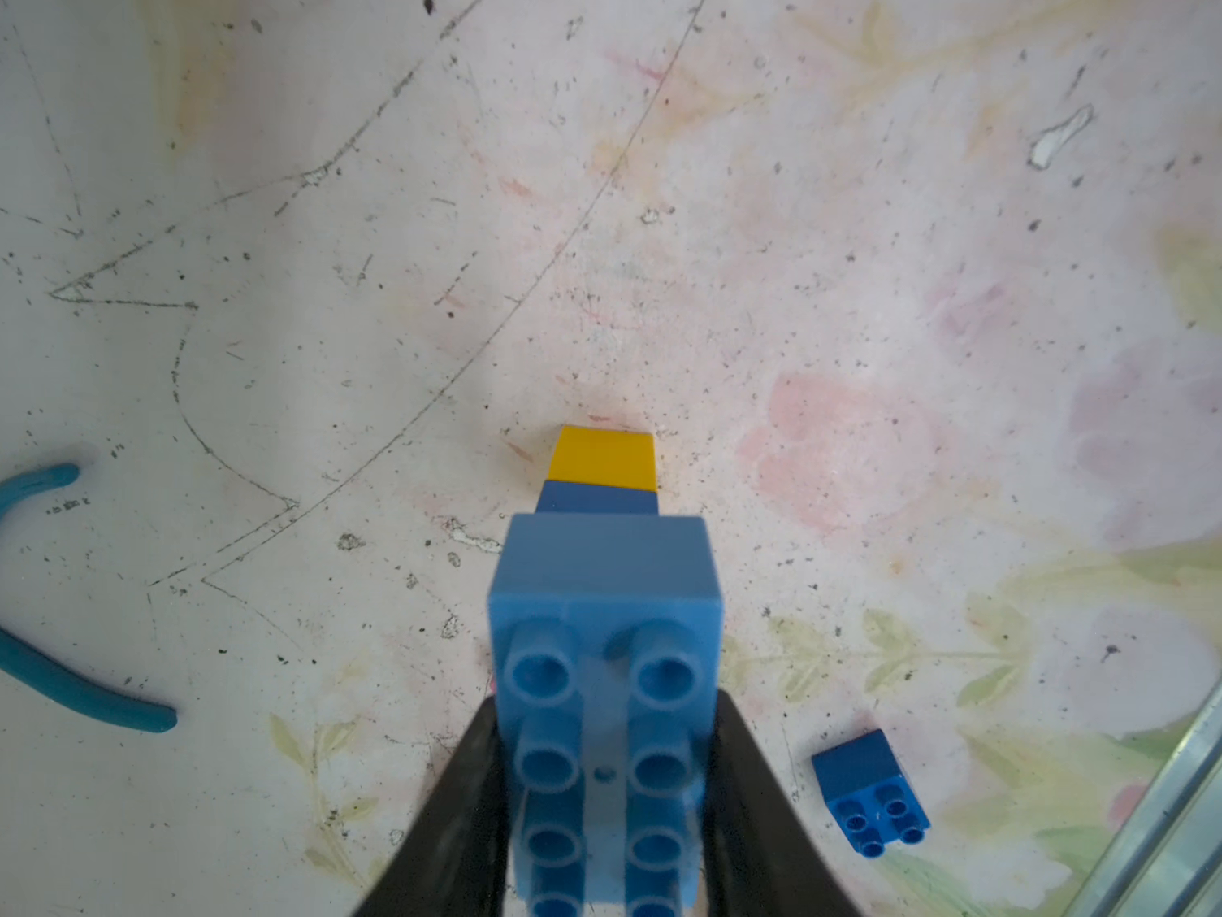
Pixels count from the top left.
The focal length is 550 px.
Query: Would the test x < width / 2 evaluate to true for the loose dark blue brick at <871, 789>?
Result: no
Query: Interpolating halfway from the light blue brick at <604, 610> toward the loose dark blue brick at <871, 789>, is the new point to the left or right of where you started?
Result: right
